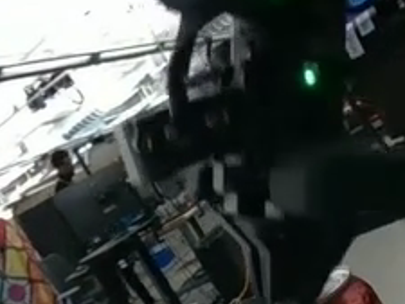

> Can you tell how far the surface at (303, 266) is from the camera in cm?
It's about 28.0 cm away.
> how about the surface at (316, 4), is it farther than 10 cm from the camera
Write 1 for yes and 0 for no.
1
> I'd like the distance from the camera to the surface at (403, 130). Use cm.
That's 54.9 cm.
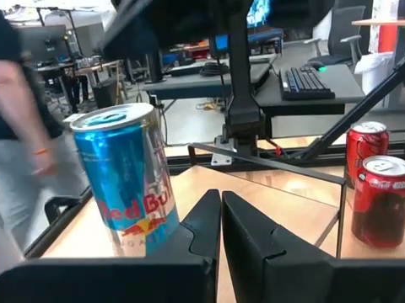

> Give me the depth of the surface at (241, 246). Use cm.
It's 7.4 cm away.
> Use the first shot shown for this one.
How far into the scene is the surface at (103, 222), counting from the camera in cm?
It's 439.1 cm away.
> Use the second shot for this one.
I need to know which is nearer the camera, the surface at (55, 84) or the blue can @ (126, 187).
The blue can @ (126, 187) is closer.
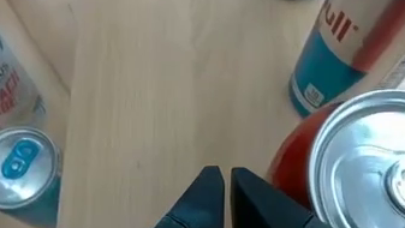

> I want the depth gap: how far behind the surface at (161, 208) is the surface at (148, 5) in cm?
6.2 cm, approximately.
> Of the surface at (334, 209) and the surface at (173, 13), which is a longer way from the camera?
The surface at (173, 13) lies farther out.
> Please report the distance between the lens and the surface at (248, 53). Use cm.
The depth is 25.9 cm.
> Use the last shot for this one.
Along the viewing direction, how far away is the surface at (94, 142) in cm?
Depth: 22.8 cm.
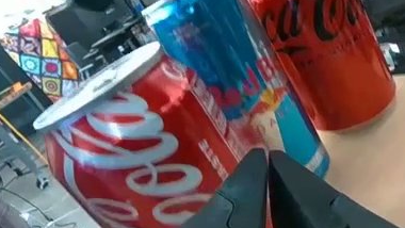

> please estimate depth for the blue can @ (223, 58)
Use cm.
The camera is 16.7 cm from the blue can @ (223, 58).
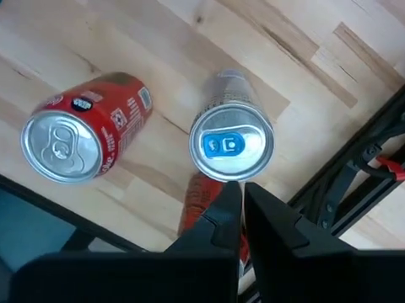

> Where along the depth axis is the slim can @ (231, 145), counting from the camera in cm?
Around 16.8 cm.
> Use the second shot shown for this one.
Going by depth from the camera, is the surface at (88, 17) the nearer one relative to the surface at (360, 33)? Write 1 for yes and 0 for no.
0
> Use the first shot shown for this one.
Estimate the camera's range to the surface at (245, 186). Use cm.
Roughly 28.3 cm.
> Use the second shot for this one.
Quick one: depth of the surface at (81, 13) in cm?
About 460.8 cm.
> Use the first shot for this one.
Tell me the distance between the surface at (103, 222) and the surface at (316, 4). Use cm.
About 423.4 cm.
